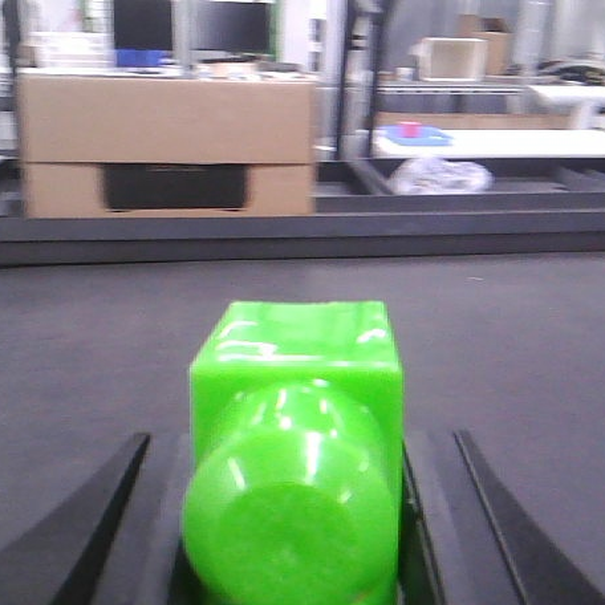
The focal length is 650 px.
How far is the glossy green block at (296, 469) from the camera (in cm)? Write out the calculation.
Real size ≈ 3.1 cm
Edge pixels: (193, 469), (402, 469)
Size in pixels = 402 − 193 = 209 px
Depth = focal length × real size ÷ size in pixels = 650 × 3.1 ÷ 209 = 9.6 cm
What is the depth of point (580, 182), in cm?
170.3
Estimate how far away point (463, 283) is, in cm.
100.6
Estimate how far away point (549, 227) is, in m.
1.120
